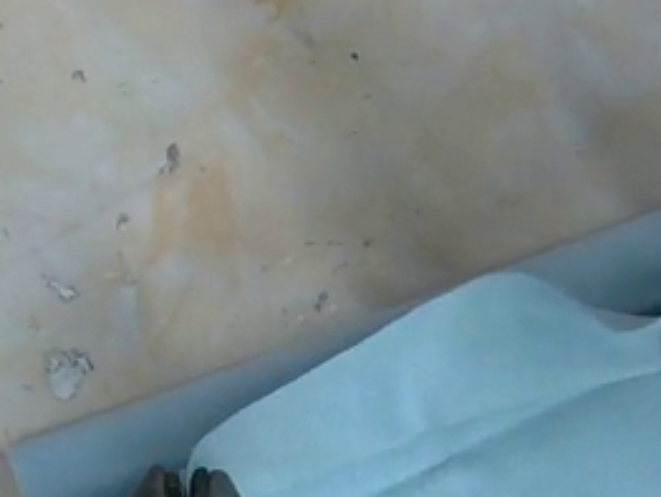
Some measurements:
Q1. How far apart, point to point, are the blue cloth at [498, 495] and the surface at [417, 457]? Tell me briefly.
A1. Best guess: 1.7 cm.

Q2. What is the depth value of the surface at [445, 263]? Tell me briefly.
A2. Looks like 19.1 cm.

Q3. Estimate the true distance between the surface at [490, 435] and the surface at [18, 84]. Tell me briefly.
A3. 10.7 cm

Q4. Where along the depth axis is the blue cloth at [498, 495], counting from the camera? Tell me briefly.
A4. Close to 18.2 cm.

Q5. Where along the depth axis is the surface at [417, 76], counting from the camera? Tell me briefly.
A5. Looks like 19.9 cm.

